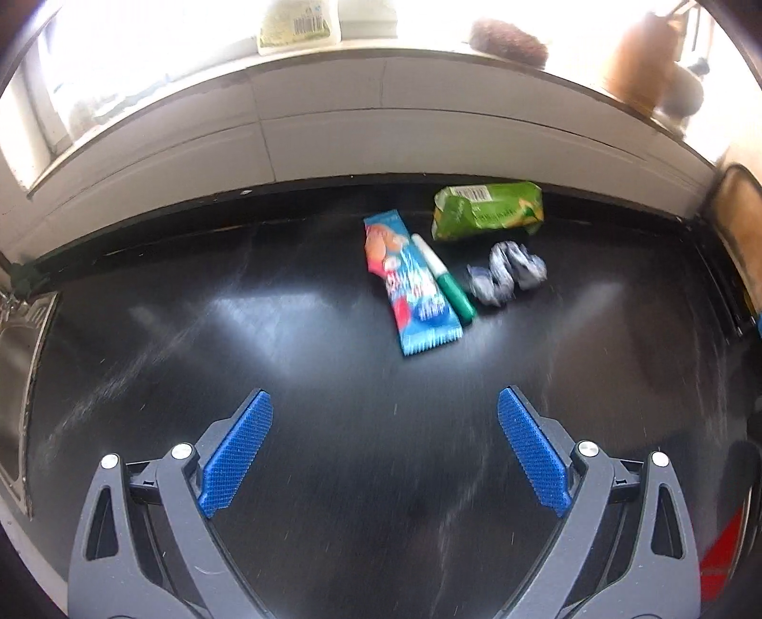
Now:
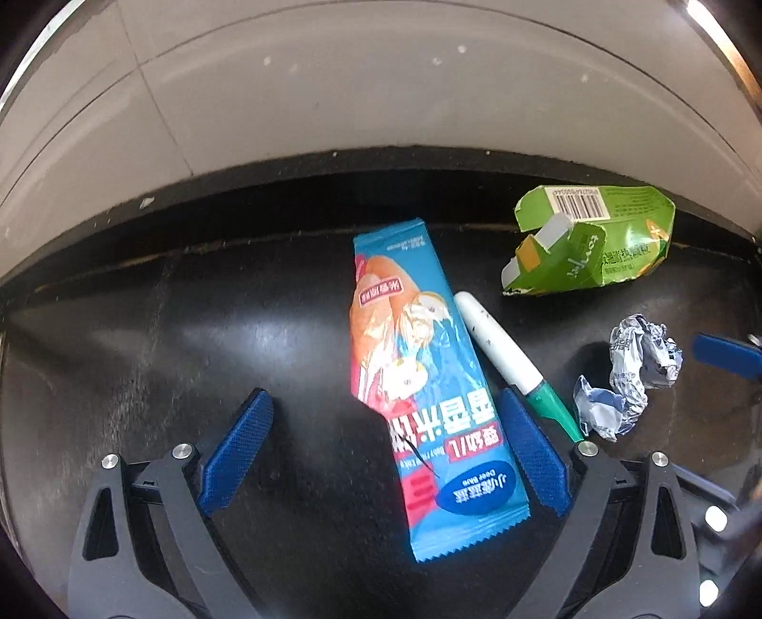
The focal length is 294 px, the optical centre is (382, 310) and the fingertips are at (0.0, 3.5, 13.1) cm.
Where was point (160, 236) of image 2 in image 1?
[243, 213]
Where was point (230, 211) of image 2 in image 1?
[296, 201]
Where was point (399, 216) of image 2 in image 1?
[386, 207]
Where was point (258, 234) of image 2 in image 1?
[309, 215]
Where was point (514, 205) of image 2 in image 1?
[435, 196]
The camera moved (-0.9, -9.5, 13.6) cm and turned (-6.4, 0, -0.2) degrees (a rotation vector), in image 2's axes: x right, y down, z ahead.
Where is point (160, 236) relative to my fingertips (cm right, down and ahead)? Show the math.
Same point in image 1: (243, 213)
Lens distortion: too large to triangulate
Estimated depth ≈ 14.2 cm
Right of the camera ≈ -14.0 cm
Down from the camera ≈ -4.7 cm
Offset = (right, down, depth) − fingertips = (-14.0, -4.7, 14.2) − (0.0, 3.5, 13.1) = (-14.0, -8.2, 1.1) cm
Between the fingers? no
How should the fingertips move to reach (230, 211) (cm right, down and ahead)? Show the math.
Same point in image 1: (296, 201)
Lens distortion: too large to triangulate
Estimated depth ≈ 13.7 cm
Right of the camera ≈ -8.2 cm
Down from the camera ≈ -5.4 cm
Offset = (right, down, depth) − fingertips = (-8.2, -5.4, 13.7) − (0.0, 3.5, 13.1) = (-8.2, -8.9, 0.6) cm
Between the fingers? no
